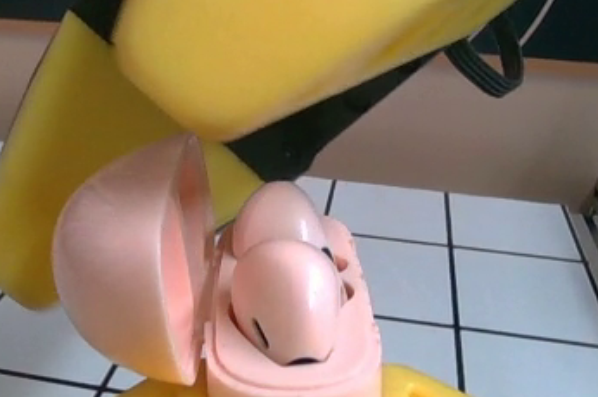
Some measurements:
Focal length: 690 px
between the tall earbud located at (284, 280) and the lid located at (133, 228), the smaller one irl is the tall earbud.
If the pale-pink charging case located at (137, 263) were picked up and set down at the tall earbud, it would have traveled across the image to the right.
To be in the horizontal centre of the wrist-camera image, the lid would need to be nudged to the right.
